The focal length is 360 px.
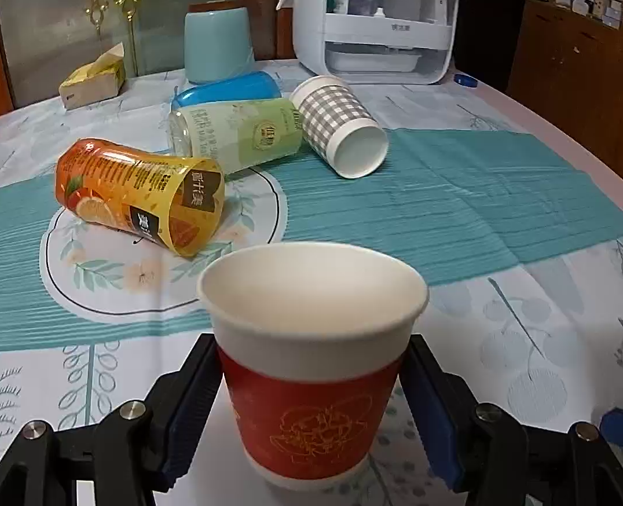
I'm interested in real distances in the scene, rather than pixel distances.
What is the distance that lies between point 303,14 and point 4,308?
559 millimetres

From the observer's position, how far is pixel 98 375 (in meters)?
0.16

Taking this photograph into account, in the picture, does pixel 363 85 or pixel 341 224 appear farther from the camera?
pixel 363 85

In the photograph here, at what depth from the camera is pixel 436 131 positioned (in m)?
0.41

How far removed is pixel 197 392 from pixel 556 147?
553mm

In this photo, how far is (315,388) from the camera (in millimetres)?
85

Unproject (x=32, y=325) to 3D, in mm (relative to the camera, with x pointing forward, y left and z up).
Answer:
(175, 180, -47)

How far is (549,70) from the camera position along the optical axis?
1464 millimetres

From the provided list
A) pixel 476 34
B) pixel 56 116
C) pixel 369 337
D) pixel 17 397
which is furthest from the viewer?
pixel 476 34

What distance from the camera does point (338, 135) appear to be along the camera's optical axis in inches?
10.66

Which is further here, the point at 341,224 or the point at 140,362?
the point at 341,224

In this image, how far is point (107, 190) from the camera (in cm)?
20.0

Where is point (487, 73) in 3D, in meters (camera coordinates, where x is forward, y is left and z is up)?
(2.014, -1.215, 1.230)

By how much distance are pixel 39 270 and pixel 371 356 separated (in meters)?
0.25

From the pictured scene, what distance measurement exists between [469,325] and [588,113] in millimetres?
1849

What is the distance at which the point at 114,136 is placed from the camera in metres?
0.37

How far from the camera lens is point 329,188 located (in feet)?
0.96

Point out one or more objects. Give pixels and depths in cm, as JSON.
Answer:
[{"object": "orange juice cup", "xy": [140, 195], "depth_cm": 19.3}, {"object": "blue bottle", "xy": [227, 91], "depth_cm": 32.0}, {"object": "white appliance", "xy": [375, 16], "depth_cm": 44.3}, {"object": "red paper cup", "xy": [311, 369], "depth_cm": 8.3}, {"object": "tissue box", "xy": [94, 80], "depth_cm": 45.2}, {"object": "light blue canister", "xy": [217, 42], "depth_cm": 45.8}]
